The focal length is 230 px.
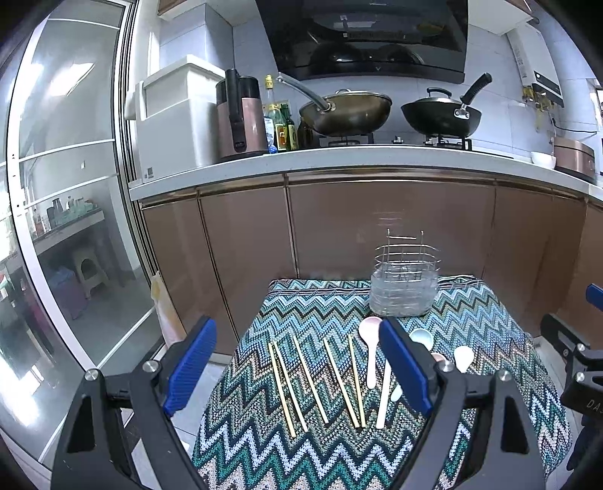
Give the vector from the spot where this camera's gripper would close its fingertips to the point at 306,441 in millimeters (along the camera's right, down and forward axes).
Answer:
(12, 216, 104)

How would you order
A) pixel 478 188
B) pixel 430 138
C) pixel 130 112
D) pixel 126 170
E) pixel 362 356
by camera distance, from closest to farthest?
1. pixel 362 356
2. pixel 478 188
3. pixel 130 112
4. pixel 430 138
5. pixel 126 170

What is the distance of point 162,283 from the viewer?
810mm

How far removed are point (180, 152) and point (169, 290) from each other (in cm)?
51.2

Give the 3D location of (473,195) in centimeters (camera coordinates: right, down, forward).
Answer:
(44.9, -15.1, 45.4)

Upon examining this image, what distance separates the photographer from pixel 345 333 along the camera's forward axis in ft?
1.411

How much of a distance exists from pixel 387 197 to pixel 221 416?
554mm

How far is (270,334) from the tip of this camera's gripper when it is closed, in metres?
0.339

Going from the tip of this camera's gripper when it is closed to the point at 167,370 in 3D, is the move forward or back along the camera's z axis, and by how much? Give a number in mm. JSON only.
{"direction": "back", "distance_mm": 61}

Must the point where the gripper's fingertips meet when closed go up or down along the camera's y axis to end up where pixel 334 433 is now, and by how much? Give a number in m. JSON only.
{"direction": "down", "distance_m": 0.208}

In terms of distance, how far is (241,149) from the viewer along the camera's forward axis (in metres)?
0.559

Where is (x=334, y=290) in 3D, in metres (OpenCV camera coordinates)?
(0.091, 0.090, 0.570)

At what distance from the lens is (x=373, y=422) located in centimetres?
24.8

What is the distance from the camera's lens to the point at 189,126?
51.5 cm

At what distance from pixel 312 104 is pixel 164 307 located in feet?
3.095

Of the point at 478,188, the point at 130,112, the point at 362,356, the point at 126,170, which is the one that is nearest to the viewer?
the point at 362,356

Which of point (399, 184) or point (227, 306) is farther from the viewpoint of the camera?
point (227, 306)

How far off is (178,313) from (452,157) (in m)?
1.050

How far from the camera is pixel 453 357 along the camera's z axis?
314 millimetres

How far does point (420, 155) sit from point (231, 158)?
481mm

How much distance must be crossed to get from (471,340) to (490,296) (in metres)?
0.181

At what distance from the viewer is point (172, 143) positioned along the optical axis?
0.544 meters

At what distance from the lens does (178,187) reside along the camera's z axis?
58.8cm

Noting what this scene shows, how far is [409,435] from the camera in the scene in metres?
0.214

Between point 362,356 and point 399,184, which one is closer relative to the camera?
point 362,356

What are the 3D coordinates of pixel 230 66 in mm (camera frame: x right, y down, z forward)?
(-335, -919, 819)
